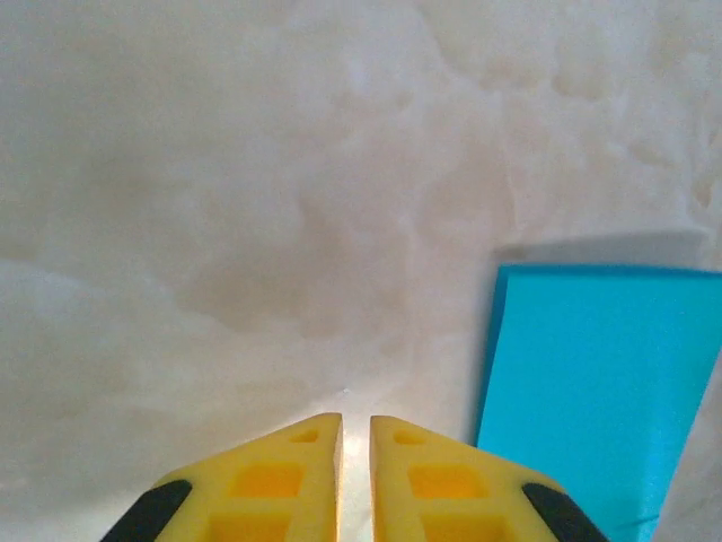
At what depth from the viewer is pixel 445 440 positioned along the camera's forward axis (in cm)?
7.7

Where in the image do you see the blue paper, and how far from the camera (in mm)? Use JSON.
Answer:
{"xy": [587, 384], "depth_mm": 134}

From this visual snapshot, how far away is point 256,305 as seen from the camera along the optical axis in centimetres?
9.2

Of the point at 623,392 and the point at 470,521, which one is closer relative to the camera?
the point at 470,521

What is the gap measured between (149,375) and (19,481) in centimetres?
2.8

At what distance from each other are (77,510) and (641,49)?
177mm

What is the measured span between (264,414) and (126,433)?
27 millimetres

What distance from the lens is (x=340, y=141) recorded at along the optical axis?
0.09 metres

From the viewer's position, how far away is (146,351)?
8.4 centimetres

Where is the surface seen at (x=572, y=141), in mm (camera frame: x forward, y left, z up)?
(119, -59, 36)

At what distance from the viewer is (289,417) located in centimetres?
10.0

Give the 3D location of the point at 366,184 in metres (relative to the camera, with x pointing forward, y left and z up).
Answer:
(0.096, -0.003, 0.020)

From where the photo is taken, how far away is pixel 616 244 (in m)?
0.14

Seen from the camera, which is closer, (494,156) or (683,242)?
(494,156)

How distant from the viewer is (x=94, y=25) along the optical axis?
0.07 meters

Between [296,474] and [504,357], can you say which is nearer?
[296,474]

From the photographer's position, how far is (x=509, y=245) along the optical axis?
11.7 centimetres

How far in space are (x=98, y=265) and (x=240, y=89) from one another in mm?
41
